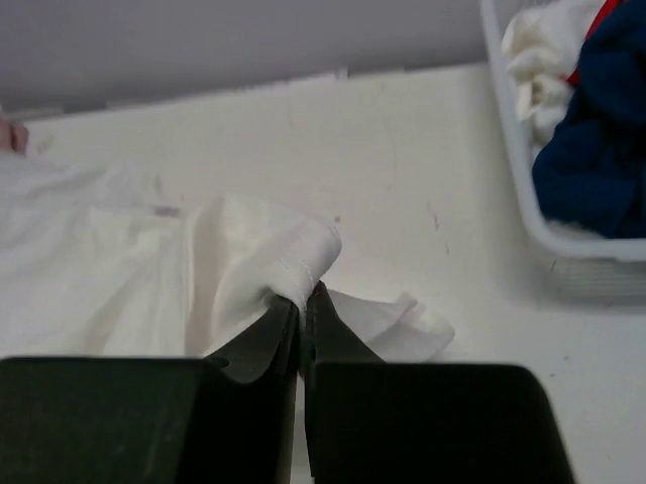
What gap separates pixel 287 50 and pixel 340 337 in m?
0.535

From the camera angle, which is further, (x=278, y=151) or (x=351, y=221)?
(x=278, y=151)

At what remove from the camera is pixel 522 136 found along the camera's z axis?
380 mm

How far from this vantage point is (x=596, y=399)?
1.147ft

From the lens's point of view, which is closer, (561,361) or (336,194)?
(561,361)

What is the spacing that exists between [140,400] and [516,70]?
462 millimetres

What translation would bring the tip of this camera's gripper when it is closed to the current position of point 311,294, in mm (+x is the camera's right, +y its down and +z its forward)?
(3, -2, -24)

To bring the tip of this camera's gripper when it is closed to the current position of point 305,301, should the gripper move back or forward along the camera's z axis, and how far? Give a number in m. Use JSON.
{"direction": "back", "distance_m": 0.031}

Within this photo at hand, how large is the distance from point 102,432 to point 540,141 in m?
0.456

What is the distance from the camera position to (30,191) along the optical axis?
1.715 ft

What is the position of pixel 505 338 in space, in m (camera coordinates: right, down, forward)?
(0.177, 0.088, 0.382)

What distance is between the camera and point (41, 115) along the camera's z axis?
0.636 m

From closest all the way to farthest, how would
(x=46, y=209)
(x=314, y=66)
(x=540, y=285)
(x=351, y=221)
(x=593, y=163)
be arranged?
(x=593, y=163) → (x=540, y=285) → (x=351, y=221) → (x=46, y=209) → (x=314, y=66)

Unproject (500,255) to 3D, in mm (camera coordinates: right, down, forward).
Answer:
(186, 8, 415)

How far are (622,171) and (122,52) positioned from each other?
2.007ft

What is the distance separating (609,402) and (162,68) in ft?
2.182

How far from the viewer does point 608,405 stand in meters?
0.346

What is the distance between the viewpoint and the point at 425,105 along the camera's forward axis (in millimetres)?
508

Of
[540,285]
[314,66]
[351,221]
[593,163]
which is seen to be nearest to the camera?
[593,163]

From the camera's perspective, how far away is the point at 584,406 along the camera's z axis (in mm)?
349

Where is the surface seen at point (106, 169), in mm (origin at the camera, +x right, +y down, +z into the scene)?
(-303, -109, 548)

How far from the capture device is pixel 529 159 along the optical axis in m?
0.386

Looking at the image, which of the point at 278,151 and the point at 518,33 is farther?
the point at 278,151

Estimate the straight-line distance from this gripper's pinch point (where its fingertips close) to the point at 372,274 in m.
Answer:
0.285

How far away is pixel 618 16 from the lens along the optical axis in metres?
0.345

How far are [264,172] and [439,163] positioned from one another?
0.215 m

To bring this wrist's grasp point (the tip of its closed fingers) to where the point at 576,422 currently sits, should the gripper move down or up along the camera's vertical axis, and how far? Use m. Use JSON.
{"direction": "down", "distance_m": 0.138}
